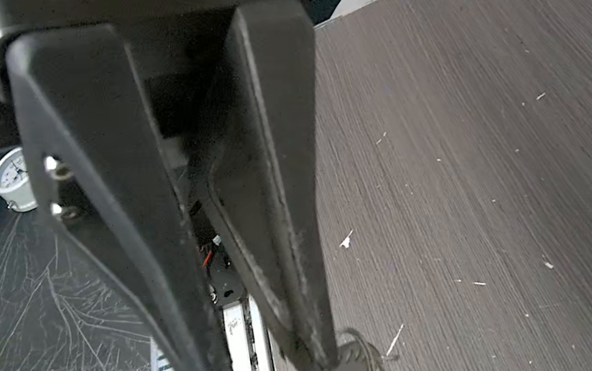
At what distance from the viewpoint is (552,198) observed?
448 mm

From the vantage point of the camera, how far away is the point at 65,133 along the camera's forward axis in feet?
0.276

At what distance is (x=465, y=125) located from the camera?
0.516 metres

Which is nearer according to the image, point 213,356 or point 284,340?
point 213,356

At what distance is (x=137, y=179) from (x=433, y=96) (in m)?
0.504

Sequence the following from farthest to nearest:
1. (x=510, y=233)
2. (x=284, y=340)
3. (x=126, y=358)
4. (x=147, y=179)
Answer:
1. (x=126, y=358)
2. (x=510, y=233)
3. (x=284, y=340)
4. (x=147, y=179)

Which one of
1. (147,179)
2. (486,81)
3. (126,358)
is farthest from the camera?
(486,81)

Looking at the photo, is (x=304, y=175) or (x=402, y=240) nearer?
(x=304, y=175)

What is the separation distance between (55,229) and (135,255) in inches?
1.70

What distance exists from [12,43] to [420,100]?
1.675 ft

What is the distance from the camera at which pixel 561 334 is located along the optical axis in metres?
0.389

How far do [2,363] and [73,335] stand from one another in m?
0.100

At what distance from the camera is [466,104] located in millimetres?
529

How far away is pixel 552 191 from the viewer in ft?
1.479

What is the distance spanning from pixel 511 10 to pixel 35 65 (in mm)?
606

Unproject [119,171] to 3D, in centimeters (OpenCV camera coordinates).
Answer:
(-3.5, -0.2, 8.7)

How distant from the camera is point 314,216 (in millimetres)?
107

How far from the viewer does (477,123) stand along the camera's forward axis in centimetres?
51.3

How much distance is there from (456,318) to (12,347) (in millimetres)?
504

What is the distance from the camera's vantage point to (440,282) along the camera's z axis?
43.7 cm

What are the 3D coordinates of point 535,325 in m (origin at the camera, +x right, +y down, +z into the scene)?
(0.193, 0.108, 0.397)

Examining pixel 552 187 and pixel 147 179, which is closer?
pixel 147 179

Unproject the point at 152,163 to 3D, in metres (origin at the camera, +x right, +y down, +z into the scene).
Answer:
(-0.029, -0.004, 0.091)
